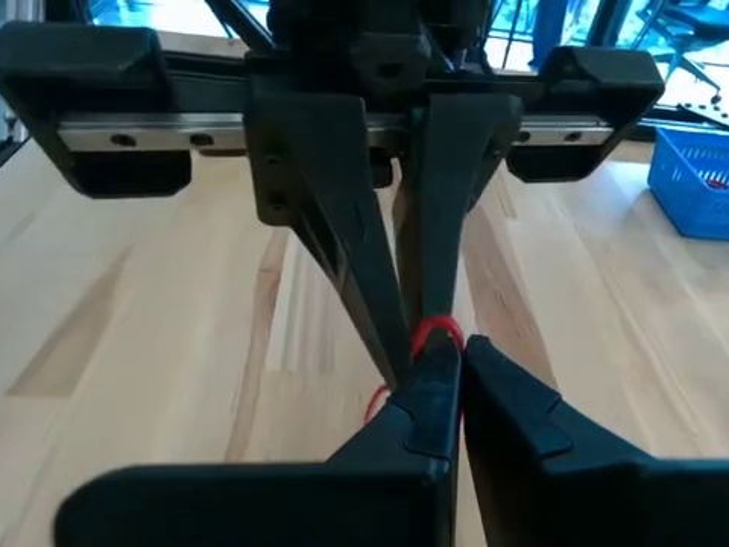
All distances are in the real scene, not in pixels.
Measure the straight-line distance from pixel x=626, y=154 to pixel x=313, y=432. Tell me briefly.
About 464 millimeters, straight-line.

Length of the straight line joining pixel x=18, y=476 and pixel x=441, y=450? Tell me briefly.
Estimated: 255 millimeters.

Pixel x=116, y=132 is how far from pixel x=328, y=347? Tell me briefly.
That's roughly 188 millimeters.

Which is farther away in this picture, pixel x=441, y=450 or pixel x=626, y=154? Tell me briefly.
My answer is pixel x=626, y=154.

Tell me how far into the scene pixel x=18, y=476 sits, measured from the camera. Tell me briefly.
I'd say 240 millimeters.

